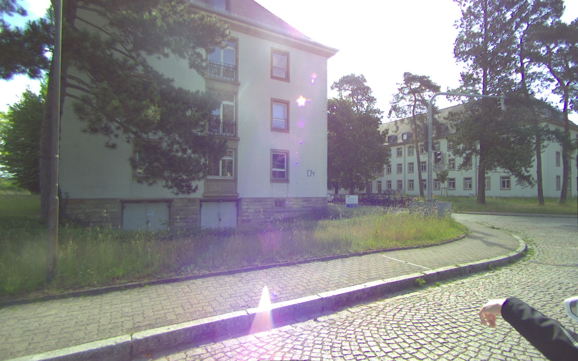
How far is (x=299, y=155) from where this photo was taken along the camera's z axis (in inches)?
857

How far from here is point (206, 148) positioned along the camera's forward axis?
1240 cm

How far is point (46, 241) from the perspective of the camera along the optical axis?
22.6 ft

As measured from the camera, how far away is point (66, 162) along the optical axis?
14.7 meters

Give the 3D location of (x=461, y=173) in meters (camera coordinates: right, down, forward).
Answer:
(30.90, -1.56, 53.77)

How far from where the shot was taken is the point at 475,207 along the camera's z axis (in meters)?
24.2

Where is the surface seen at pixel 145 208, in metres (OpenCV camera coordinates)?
(-8.26, 1.38, 16.86)

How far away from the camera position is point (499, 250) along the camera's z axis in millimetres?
7398

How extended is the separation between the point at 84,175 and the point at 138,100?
949 cm

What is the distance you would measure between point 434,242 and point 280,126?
14833 mm

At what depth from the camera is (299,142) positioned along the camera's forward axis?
71.5ft

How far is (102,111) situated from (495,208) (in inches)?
1041

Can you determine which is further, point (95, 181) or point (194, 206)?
point (194, 206)

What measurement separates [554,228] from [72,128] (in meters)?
22.6

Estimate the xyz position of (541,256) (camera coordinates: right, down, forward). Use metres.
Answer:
(6.13, 1.74, 7.26)

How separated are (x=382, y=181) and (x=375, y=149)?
121 feet

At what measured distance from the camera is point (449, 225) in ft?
35.3

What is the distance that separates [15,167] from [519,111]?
54510mm

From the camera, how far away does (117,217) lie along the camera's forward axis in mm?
15817

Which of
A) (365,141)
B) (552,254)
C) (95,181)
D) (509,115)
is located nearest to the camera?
(552,254)

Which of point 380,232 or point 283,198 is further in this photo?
point 283,198

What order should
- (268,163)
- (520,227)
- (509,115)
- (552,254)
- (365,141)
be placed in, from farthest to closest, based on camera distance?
(365,141)
(509,115)
(268,163)
(520,227)
(552,254)

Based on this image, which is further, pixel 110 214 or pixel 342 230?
pixel 110 214
